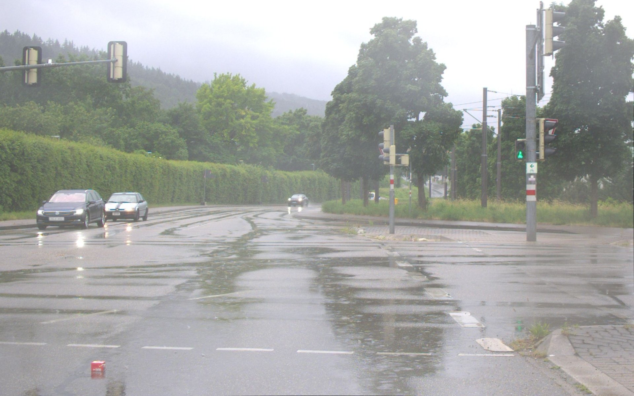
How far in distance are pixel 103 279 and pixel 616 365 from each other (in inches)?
394

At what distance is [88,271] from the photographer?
19.2 meters

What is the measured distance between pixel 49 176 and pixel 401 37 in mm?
18660

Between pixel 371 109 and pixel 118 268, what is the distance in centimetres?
3439

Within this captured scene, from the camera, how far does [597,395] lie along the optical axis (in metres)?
8.08

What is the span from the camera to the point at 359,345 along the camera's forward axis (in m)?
10.5

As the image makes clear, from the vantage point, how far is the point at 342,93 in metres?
65.5

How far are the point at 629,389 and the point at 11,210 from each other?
4172 centimetres

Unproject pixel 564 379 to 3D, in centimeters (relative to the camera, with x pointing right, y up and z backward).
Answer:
(196, -145, -890)

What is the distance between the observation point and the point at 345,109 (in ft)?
210

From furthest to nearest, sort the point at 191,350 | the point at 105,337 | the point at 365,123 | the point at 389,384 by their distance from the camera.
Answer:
the point at 365,123
the point at 105,337
the point at 191,350
the point at 389,384

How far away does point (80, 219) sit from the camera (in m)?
41.7

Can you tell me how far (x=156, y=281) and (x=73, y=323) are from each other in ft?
16.8

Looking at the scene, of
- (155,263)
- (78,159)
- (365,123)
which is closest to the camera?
(155,263)

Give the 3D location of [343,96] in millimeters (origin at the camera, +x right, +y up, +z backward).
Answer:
(1609, 5532, -64483)

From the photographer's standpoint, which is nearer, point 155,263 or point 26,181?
point 155,263

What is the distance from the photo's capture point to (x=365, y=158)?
208ft

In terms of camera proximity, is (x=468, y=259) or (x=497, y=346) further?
(x=468, y=259)

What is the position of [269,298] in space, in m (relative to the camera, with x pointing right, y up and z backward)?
(-0.60, -1.38, -15.13)

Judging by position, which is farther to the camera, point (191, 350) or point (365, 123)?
point (365, 123)

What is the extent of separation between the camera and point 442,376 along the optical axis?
8.85 meters

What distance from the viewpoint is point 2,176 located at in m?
51.2

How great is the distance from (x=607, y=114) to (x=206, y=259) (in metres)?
26.7
